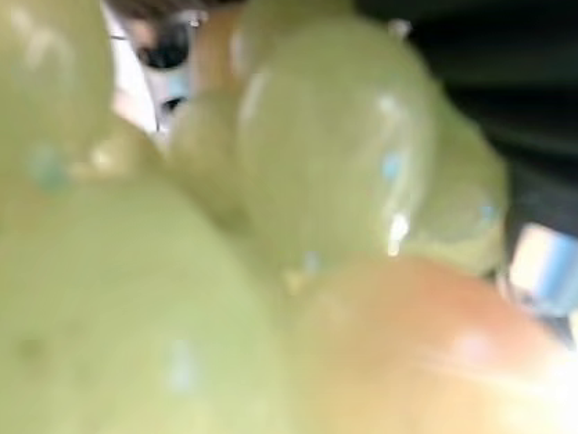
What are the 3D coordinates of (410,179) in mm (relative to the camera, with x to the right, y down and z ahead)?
(18, -5, 64)

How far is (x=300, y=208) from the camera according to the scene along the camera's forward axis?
0.063 meters

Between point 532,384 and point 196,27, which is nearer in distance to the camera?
point 532,384

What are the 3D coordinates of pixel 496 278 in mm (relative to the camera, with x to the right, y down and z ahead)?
(35, 11, 73)

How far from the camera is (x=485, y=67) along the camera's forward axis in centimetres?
5.8

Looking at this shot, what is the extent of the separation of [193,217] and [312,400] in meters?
0.033

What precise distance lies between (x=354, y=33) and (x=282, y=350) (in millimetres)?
47

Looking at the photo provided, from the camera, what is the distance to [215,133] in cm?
6.4

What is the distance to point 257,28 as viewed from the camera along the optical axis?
2.68 inches

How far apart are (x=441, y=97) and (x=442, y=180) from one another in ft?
0.041

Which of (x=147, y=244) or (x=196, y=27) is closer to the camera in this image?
(x=147, y=244)

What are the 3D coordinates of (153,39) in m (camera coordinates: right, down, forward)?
(-0.029, -0.037, 0.095)

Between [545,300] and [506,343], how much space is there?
0.019m

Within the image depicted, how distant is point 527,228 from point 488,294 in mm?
12

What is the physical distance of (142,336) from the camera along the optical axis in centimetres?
5.6

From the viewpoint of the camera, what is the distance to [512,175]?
6.7cm

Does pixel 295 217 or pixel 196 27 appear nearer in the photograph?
pixel 295 217

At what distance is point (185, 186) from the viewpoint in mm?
64

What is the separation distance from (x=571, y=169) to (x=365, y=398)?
43mm

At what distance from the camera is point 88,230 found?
5.6 centimetres

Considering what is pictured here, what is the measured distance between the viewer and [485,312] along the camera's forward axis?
67 millimetres
